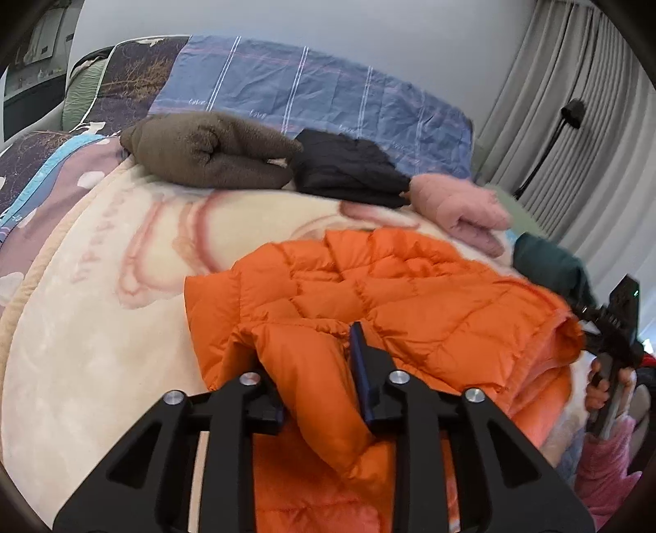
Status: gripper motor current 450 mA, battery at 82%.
Input: Is the spot at <312, 90> more than 22 inches from where the picture was taken?
Output: yes
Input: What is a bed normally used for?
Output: A bed is normally used for sleeping or resting.
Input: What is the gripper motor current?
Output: 450 mA
Input: What's the camera depth reading for the point at <403, 208>? I need it in inches.
Output: 24.4
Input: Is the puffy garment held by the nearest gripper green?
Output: No, it is orange.
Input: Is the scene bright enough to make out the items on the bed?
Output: Yes, the scene is evenly lit and the items on the bed are easy to make out.
